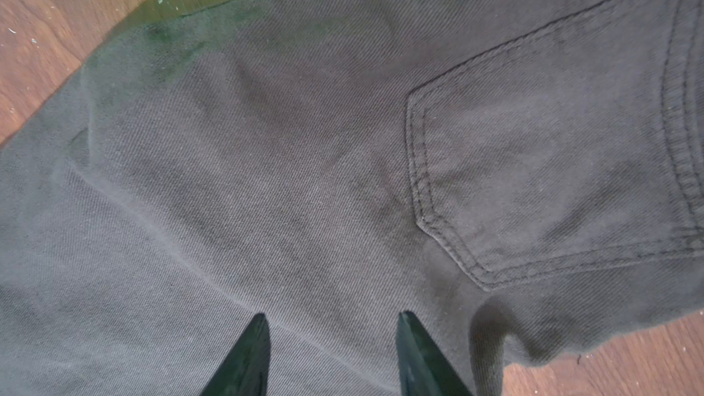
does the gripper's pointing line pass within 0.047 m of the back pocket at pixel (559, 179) no
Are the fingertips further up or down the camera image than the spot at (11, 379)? up
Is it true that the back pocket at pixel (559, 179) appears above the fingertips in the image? yes
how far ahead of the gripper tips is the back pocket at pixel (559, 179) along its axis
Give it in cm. 7 cm
